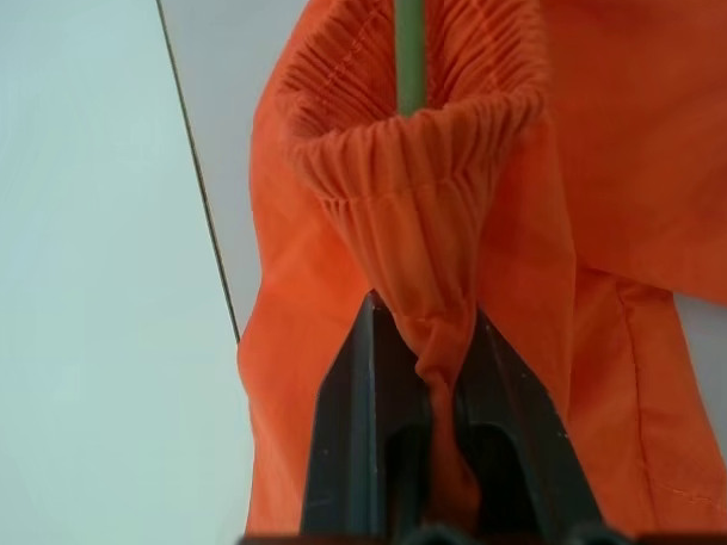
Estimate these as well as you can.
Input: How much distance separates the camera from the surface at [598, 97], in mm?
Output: about 165 millimetres
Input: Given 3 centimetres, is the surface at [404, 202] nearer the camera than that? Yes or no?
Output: no
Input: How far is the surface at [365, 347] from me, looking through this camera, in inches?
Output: about 2.6 inches
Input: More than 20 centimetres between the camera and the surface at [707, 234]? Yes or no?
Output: no
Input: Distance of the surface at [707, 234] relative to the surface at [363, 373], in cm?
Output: about 14.2 centimetres
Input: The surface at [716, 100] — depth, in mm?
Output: about 153 millimetres
